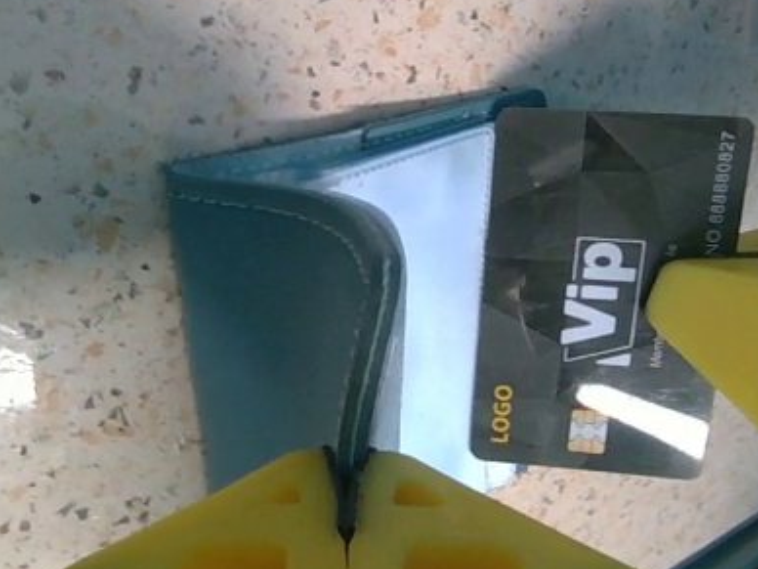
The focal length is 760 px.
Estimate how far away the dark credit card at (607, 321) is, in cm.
18.2
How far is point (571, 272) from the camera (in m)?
0.172
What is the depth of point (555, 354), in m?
0.177
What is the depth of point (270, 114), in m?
0.134
